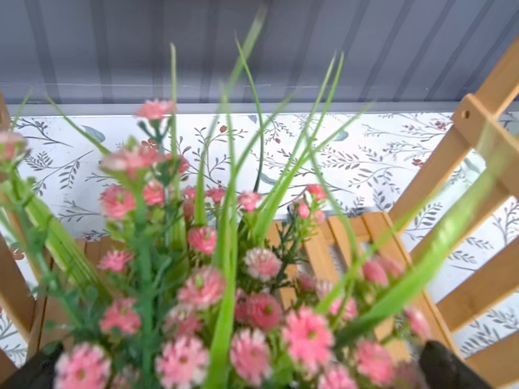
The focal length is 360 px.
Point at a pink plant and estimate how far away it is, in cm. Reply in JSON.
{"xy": [84, 365], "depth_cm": 7.9}
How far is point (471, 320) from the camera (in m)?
0.249
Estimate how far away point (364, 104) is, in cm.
47.9
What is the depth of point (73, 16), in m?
0.344
